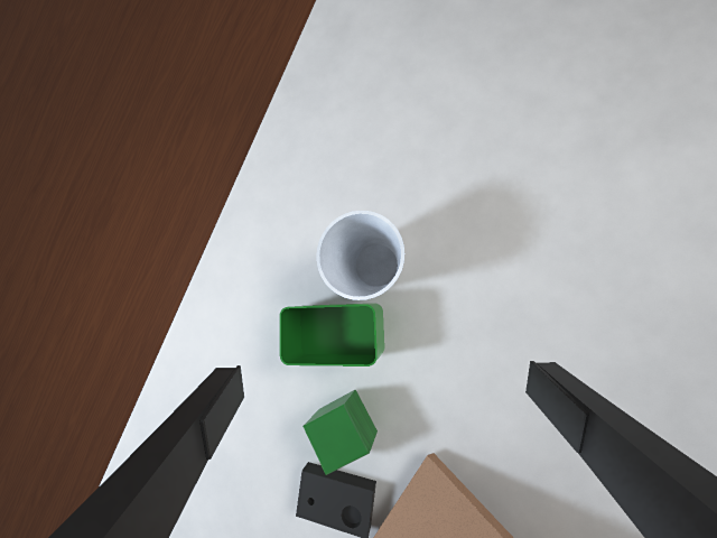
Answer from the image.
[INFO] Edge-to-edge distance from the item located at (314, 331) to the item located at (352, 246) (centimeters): 1.0
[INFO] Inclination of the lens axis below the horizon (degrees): 76
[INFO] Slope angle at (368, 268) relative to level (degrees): 0
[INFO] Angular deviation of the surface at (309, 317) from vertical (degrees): 90
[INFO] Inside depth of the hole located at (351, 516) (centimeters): 0.7
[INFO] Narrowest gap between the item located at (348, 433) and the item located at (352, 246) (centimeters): 11.3
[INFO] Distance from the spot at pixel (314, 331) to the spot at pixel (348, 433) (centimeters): 12.1
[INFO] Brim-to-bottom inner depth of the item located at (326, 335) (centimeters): 5.3
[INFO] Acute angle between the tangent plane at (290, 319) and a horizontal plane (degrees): 90
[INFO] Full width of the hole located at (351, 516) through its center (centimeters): 2.3
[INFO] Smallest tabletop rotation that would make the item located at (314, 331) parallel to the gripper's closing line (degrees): 1
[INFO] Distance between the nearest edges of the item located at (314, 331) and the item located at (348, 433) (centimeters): 3.8
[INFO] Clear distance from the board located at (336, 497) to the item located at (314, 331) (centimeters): 12.5
